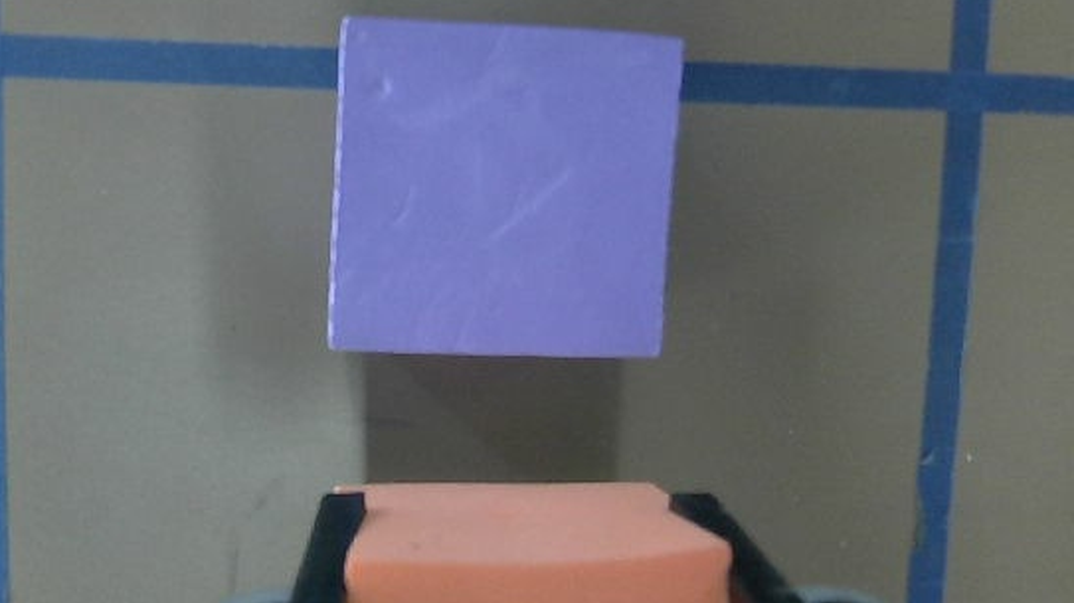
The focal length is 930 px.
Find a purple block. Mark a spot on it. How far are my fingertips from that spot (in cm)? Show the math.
Where the fingertips would meet: pixel (523, 541), depth ≈ 15.9 cm
Purple block: pixel (505, 153), depth ≈ 16.6 cm
Forward = object depth − fingertip depth = 16.6 − 15.9 = 0.7 cm
Right of the fingertips ≈ -0.3 cm
Down from the fingertips ≈ -6.8 cm
Total distance = √(forward² + right² + down²) = √(0.7² + (-0.3)² + (-6.8)²) = 6.8 cm
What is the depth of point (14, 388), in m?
0.223
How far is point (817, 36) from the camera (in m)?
0.230
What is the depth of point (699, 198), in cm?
23.1
